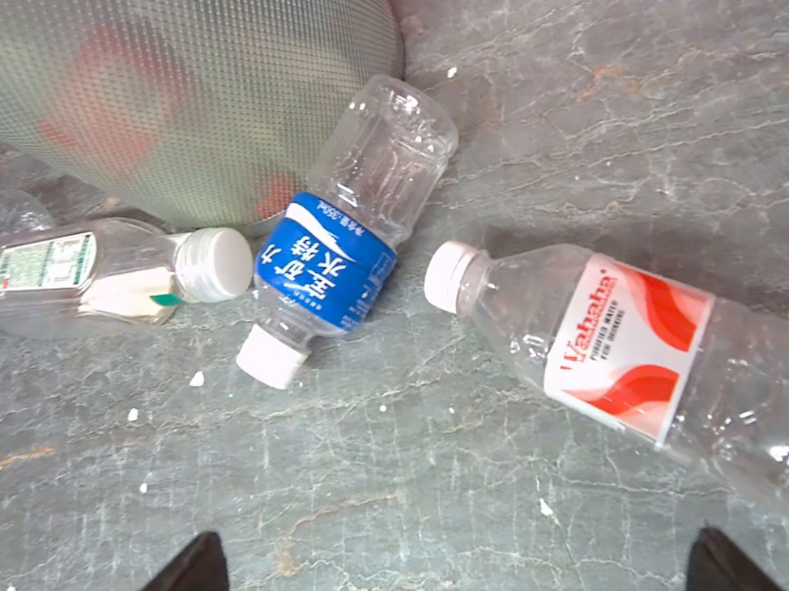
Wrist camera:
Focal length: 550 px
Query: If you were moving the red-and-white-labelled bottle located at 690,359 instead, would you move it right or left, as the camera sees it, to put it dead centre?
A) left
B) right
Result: A)
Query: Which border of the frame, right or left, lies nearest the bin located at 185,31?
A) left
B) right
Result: A)
